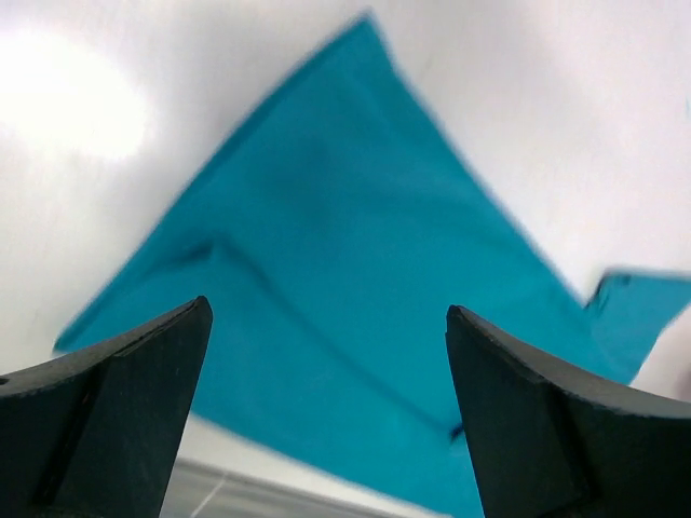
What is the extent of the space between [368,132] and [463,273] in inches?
6.25

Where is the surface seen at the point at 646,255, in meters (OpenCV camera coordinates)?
(0.314, -0.007, 0.434)

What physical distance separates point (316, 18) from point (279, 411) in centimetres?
32.1

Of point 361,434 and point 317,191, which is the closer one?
point 317,191

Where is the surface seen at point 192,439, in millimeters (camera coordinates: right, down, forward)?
(-137, 161, 379)

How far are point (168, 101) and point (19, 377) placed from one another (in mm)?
202

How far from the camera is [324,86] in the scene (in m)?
0.261

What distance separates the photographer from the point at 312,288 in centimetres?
33.4

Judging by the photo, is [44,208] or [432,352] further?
[432,352]

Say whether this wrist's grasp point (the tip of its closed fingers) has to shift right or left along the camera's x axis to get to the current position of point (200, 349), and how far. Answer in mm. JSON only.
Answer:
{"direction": "left", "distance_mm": 42}

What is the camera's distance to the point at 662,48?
1.042 ft

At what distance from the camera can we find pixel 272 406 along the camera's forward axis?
15.17 inches

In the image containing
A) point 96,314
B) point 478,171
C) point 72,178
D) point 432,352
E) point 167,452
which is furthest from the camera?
point 432,352

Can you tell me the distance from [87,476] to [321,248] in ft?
0.804

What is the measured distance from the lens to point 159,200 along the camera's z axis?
0.876 feet

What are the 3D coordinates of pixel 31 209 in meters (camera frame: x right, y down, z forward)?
(-0.186, -0.031, 0.249)

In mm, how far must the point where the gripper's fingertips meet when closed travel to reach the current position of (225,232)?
164

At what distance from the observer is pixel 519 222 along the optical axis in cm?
36.2

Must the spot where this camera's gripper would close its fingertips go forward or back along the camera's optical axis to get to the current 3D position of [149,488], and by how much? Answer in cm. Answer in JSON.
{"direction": "back", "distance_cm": 4.4}

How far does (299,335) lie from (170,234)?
134mm

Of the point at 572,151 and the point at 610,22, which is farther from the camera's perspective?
the point at 572,151

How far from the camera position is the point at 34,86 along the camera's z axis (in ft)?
0.723

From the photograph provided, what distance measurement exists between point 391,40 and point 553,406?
24.7 cm

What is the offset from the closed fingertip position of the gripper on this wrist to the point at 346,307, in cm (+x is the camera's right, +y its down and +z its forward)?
(0.8, 2.0, 20.4)

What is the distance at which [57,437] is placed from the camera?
0.072 metres

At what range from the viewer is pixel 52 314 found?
28.4cm

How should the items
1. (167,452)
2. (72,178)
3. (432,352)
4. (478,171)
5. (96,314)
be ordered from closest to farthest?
(167,452) → (72,178) → (96,314) → (478,171) → (432,352)
